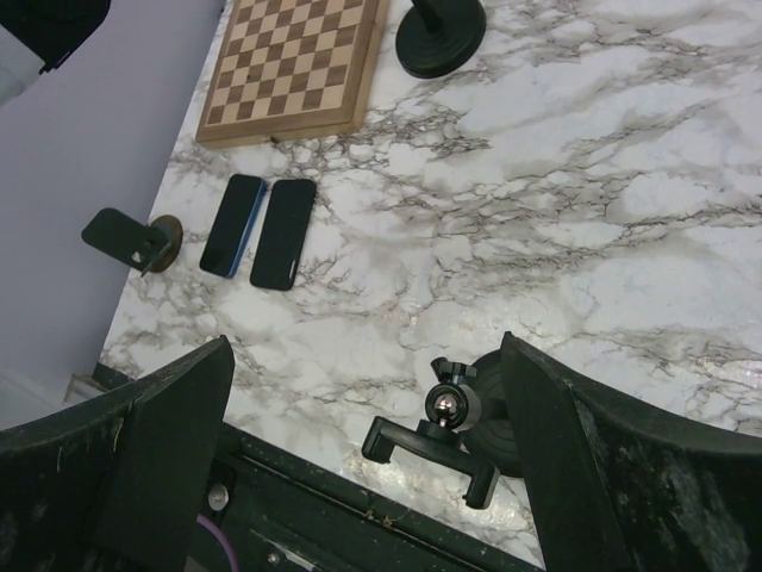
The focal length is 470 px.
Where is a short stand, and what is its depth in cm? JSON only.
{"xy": [141, 247], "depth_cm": 66.5}
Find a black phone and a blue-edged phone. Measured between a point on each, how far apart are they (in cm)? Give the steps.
Black phone: pixel (292, 197), depth ~ 60.8 cm
Blue-edged phone: pixel (244, 193), depth ~ 64.9 cm
Difference in the image plane ~ 7.6 cm
Depth difference = 64.9 - 60.8 = 4.1 cm
Straight-line distance = sqrt(difference in the image plane**2 + depth difference**2) = sqrt(7.6**2 + 4.1**2) = 8.6 cm
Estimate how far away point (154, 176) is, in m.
0.803
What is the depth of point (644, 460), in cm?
6.5
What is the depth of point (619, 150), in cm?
43.5
